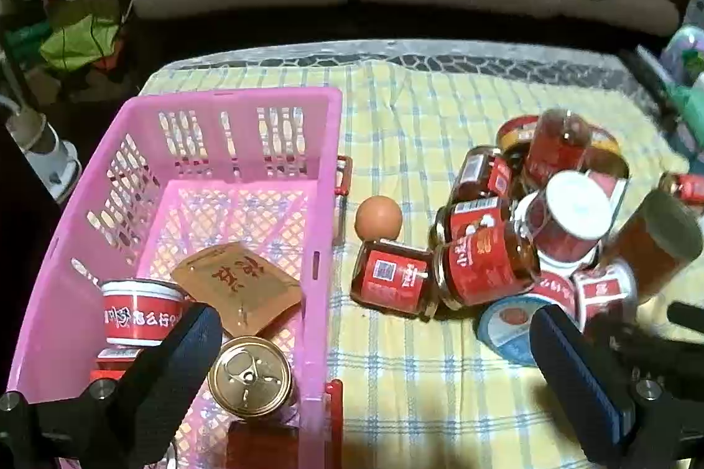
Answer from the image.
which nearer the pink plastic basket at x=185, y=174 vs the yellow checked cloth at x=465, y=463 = the yellow checked cloth
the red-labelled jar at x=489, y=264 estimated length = 7.0 cm
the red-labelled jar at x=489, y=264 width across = 4.5 cm
